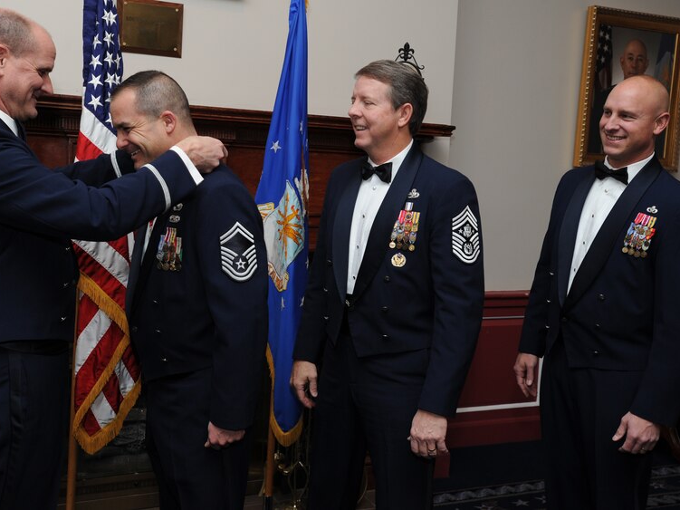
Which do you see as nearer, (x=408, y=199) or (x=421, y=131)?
(x=408, y=199)

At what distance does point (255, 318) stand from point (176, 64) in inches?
67.5

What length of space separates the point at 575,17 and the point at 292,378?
2928mm

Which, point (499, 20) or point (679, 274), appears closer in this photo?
point (679, 274)

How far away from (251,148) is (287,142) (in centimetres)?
49

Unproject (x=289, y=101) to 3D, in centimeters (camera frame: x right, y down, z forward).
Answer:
(-20, -60, 284)

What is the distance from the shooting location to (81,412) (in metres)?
2.59

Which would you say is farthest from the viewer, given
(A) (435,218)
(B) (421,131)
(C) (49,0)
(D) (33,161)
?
(B) (421,131)

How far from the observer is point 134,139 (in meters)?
1.88

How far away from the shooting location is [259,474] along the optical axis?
3.41 m

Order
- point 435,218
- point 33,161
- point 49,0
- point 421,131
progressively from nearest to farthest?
point 33,161 → point 435,218 → point 49,0 → point 421,131

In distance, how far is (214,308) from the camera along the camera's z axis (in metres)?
1.78

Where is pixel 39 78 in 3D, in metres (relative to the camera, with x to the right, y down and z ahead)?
(-0.77, -0.45, 1.86)

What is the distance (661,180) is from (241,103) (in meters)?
1.80

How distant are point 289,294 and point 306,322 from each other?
0.46 meters

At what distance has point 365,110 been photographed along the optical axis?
2158mm

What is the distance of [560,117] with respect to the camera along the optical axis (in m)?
4.25

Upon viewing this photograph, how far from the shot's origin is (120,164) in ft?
7.47

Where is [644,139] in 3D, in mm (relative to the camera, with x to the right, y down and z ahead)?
(921, -351, 2244)

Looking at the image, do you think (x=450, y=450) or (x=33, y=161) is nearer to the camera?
(x=33, y=161)

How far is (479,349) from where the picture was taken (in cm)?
405

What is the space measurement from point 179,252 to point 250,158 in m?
1.48

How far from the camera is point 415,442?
1996mm
